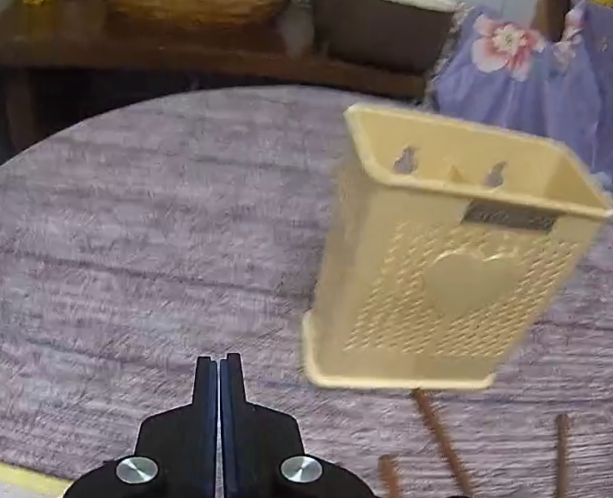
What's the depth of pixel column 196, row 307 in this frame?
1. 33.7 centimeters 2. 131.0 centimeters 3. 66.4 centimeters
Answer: 1. 33.7 centimeters
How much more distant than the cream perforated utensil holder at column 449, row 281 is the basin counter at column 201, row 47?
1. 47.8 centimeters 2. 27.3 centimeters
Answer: 1. 47.8 centimeters
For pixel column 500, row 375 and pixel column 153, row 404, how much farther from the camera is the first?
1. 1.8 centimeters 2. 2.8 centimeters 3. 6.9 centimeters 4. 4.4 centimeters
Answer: 3. 6.9 centimeters
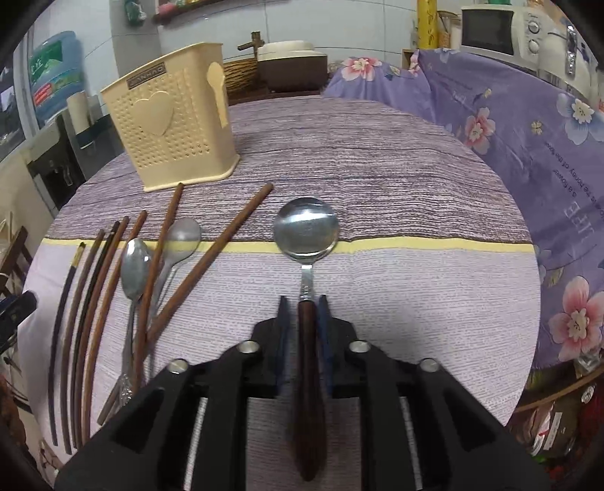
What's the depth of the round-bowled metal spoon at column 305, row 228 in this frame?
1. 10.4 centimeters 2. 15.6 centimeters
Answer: 2. 15.6 centimeters
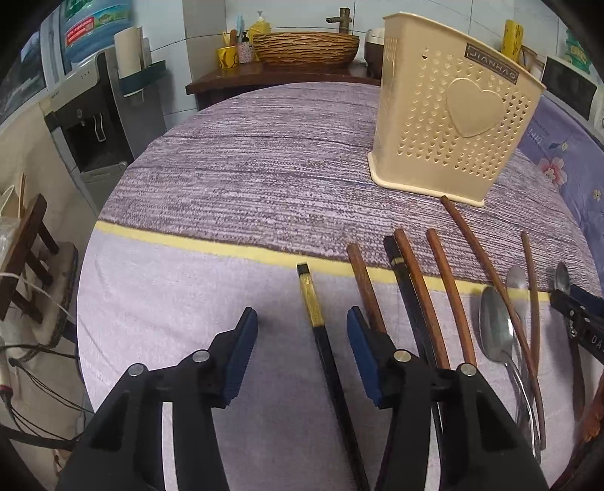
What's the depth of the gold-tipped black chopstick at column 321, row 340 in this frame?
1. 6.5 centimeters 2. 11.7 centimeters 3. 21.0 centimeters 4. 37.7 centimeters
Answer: 2. 11.7 centimeters
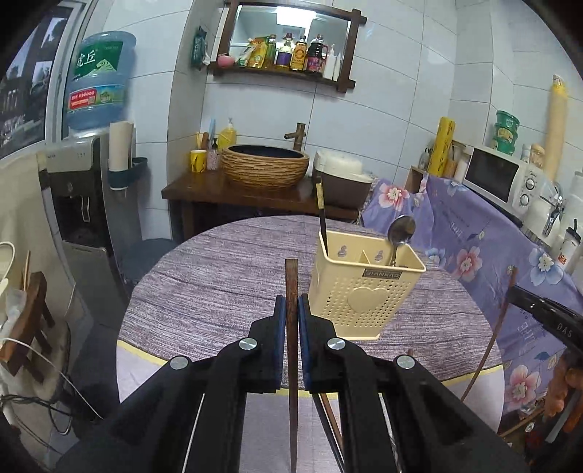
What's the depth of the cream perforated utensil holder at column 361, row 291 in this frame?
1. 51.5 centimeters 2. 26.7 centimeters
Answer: 2. 26.7 centimeters
